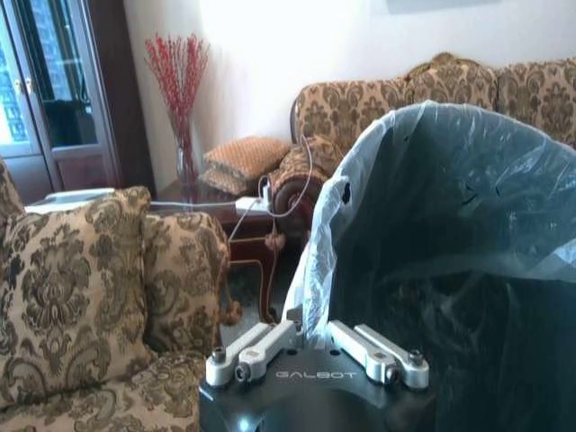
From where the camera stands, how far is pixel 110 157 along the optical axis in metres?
1.824

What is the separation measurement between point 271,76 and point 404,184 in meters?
1.968

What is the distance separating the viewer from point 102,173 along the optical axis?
1847 millimetres

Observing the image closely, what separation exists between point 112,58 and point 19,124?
25.31 inches

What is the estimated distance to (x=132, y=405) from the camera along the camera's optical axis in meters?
0.666

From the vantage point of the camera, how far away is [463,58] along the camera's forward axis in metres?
2.002

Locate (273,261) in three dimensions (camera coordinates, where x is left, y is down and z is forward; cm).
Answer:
(9.1, 15.5, 143.9)

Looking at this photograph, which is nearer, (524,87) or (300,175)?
(300,175)

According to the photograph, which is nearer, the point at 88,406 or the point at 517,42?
the point at 88,406

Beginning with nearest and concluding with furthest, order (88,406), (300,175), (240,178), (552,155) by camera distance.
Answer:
1. (552,155)
2. (88,406)
3. (300,175)
4. (240,178)

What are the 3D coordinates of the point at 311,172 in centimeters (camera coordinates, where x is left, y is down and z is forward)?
(-9.3, -16.2, 134.4)

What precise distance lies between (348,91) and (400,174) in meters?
1.689

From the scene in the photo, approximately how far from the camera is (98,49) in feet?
5.603

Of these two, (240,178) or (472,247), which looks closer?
(472,247)

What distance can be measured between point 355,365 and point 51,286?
896 mm

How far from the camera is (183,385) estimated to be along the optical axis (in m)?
0.715

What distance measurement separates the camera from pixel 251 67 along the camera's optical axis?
2055 mm

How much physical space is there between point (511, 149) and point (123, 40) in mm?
2320

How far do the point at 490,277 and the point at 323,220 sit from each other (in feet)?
0.573

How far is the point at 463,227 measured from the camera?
0.260 meters

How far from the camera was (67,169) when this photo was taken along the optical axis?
1.839 metres

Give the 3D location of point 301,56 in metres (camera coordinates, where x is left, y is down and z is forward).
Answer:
(-0.065, -0.853, 2.030)

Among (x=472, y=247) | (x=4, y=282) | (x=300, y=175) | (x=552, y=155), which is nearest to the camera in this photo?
(x=552, y=155)
